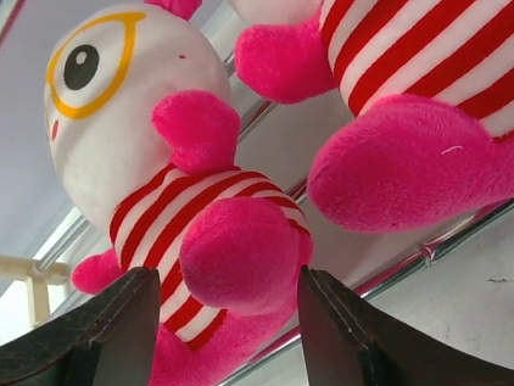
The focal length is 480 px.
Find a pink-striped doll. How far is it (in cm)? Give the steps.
Pixel: (143, 126)
Opposite edges: (88, 19), (239, 365)
Size in the image = sqrt((239 - 88)**2 + (365 - 19)**2) = 378 px
Physical size ~ 15.8 cm
Distance from the camera = focal length * physical size / size in the image = 480 * 15.8 / 378 = 20.1 cm
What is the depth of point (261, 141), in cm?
28.6
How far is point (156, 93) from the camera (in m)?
0.187
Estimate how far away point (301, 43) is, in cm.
15.9
